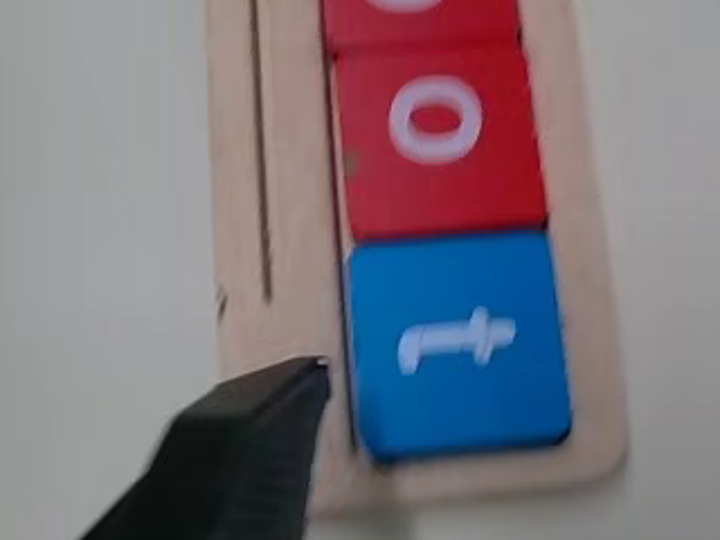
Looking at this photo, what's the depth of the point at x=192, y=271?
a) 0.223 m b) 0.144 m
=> b
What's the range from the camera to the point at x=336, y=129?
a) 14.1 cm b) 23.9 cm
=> a
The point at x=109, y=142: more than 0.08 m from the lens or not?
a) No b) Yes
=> b
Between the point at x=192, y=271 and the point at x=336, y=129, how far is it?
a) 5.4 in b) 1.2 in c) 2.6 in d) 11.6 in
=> b
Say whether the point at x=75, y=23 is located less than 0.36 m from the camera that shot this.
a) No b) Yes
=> b
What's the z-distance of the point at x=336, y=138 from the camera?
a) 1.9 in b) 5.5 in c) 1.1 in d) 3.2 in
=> b
